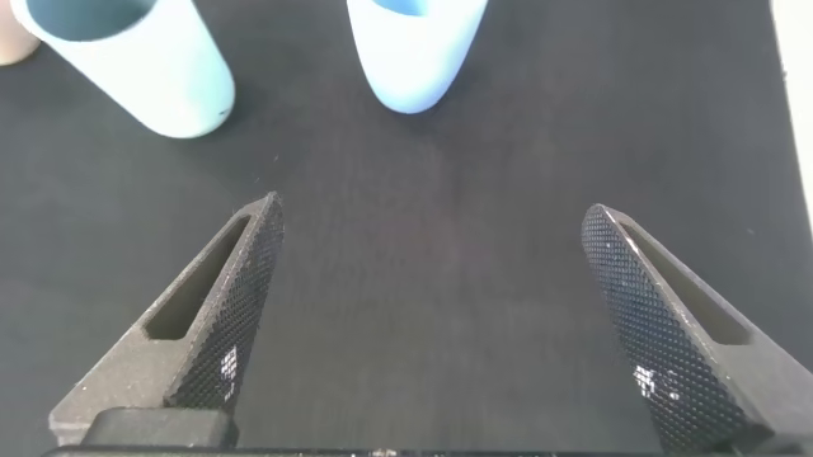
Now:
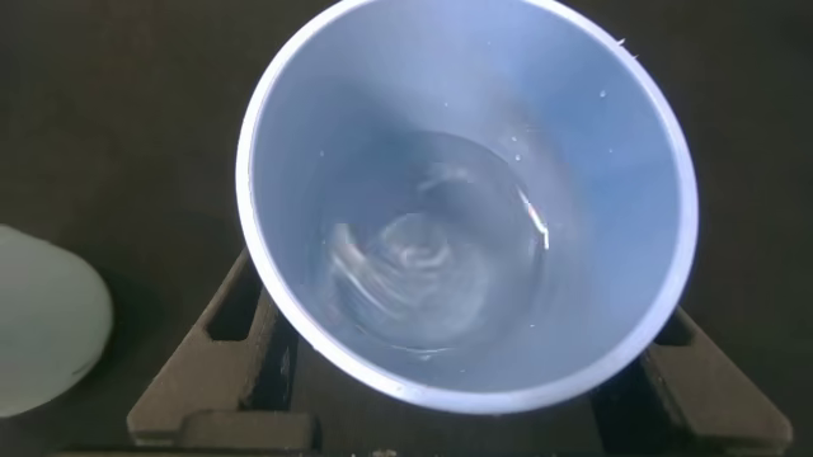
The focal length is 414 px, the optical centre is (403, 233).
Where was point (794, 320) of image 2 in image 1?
[677, 112]
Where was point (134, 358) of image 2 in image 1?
[246, 119]
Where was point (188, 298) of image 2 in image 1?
[278, 88]
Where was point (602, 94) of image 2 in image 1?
out of view
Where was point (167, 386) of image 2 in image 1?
on the gripper
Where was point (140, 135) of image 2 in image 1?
out of view
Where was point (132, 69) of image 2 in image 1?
out of view
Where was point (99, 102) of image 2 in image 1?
out of view
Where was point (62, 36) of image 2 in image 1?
out of view
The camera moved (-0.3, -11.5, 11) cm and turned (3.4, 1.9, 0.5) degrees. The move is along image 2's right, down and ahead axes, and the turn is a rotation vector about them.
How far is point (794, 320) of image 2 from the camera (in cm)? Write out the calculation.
In image 1: (677, 112)
Lens distortion: small
With the camera's turn undone = (677, 112) rotated by (-3.4, -1.9, -0.5) degrees = (653, 138)
Disparity in y = 138 - 320 = -182 px
Pixels from centre = 138 - 233 = -95 px
Depth = (focal length * move down - pixels from centre * move ahead) / disparity = (414 * (-11.5) - (-95) * 11) / (-182) = (-4761 - (-1045)) / (-182) = -3716 / (-182) = 20.4 cm
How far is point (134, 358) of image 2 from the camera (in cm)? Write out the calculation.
In image 1: (246, 119)
Lens distortion: small
With the camera's turn undone = (246, 119) rotated by (-3.4, -1.9, -0.5) degrees = (232, 145)
Disparity in y = 145 - 358 = -213 px
Pixels from centre = 145 - 233 = -88 px
Depth = (focal length * move down - pixels from centre * move ahead) / disparity = (414 * (-11.5) - (-88) * 11) / (-213) = (-4761 - (-968)) / (-213) = -3793 / (-213) = 17.8 cm
